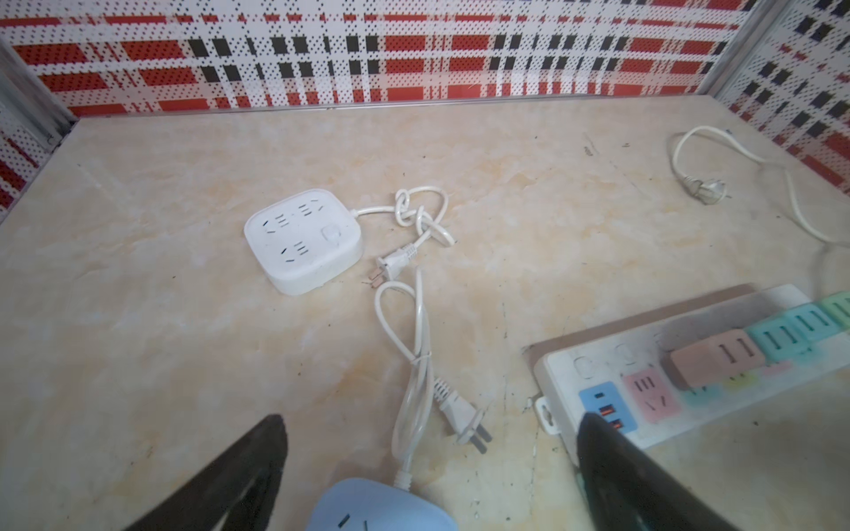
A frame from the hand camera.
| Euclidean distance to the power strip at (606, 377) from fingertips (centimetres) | 20.9 |
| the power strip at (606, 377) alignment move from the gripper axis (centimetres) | right by 14.4 / down by 9.9 |
